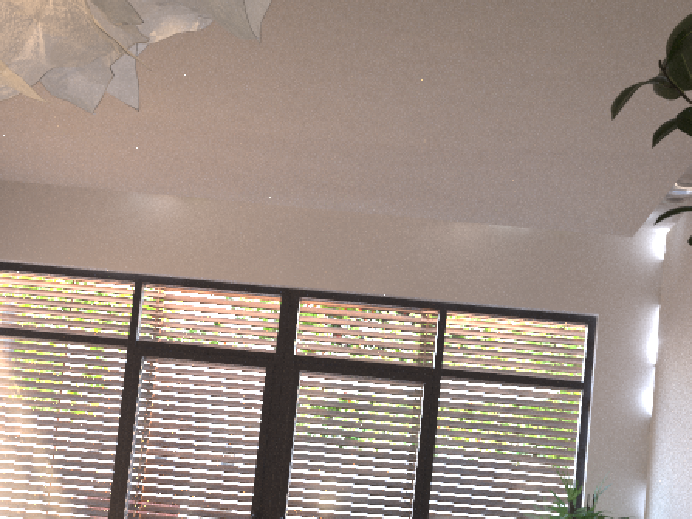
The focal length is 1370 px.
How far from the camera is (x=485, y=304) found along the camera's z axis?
33.2ft

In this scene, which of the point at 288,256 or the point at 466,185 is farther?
the point at 288,256

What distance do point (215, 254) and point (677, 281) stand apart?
3.34 metres

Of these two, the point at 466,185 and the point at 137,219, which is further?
the point at 137,219

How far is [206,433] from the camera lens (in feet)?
33.3

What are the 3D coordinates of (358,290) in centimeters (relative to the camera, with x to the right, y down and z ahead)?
(9, 23, 1015)

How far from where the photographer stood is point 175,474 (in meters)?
10.1

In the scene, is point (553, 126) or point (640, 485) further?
point (640, 485)

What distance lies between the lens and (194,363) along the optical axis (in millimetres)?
10252

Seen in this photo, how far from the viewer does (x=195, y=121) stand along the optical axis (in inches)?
322

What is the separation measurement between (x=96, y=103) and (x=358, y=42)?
15.2ft

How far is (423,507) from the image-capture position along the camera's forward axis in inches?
390

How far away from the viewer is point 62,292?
34.1ft

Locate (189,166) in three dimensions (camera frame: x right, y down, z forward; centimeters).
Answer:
(-103, -60, 917)

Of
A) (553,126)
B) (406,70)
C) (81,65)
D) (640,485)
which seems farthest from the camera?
(640,485)

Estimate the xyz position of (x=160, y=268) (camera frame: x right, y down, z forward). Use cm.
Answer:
(-137, 7, 1023)

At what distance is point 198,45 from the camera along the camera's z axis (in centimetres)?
694

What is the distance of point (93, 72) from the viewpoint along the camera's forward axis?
6.91 feet

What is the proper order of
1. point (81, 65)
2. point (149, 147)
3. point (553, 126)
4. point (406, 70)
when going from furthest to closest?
point (149, 147)
point (553, 126)
point (406, 70)
point (81, 65)

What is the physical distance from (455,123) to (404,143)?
1.76 ft

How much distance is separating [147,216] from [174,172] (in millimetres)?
1040

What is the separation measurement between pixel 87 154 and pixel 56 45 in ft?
23.6

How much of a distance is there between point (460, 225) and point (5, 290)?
11.3ft
